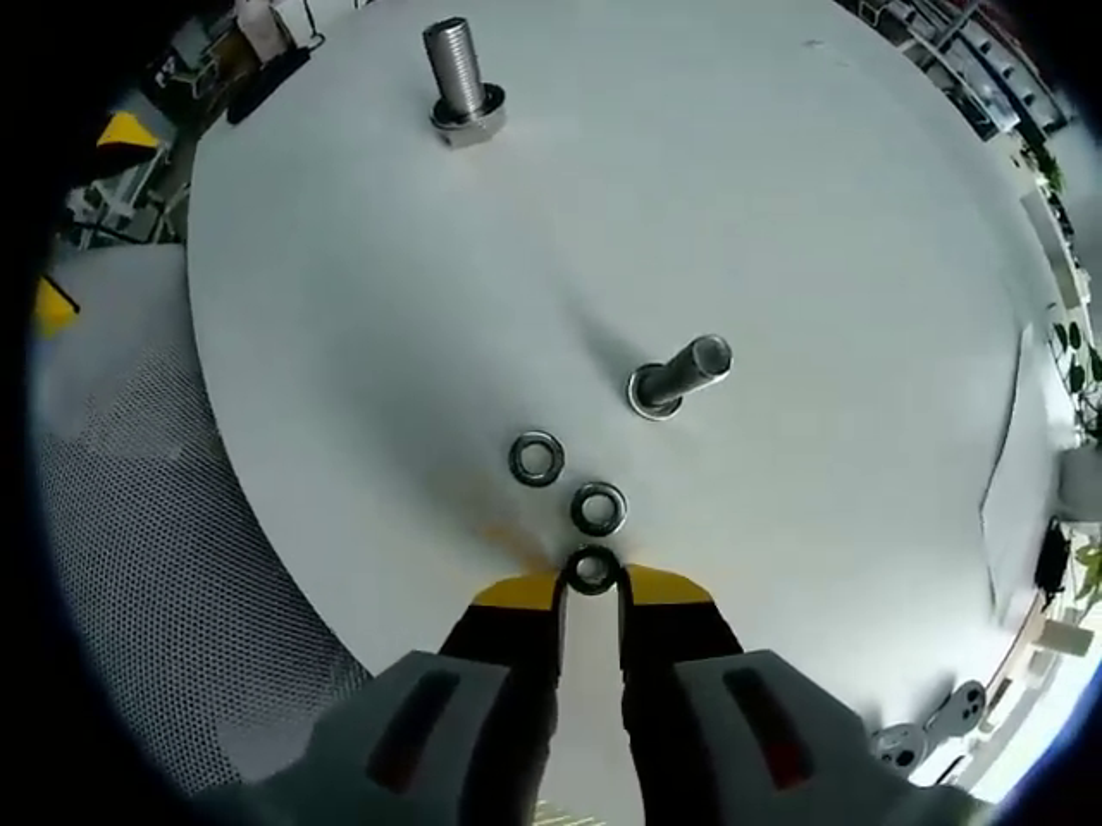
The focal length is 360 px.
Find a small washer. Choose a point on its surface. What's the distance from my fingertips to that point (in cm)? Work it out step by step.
Where the fingertips would meet: pixel (607, 559), depth ≈ 12.8 cm
Small washer: pixel (529, 439), depth ≈ 12.5 cm
Ahead = object depth - fingertip depth = 12.5 - 12.8 = -0.3 cm
Right of the fingertips ≈ -2.8 cm
Down from the fingertips ≈ -4.5 cm
Total distance = √(ahead² + right² + down²) = √((-0.3)² + (-2.8)² + (-4.5)²) = 5.3 cm
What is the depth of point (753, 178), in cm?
13.9
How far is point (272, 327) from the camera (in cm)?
12.8
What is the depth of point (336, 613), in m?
0.12
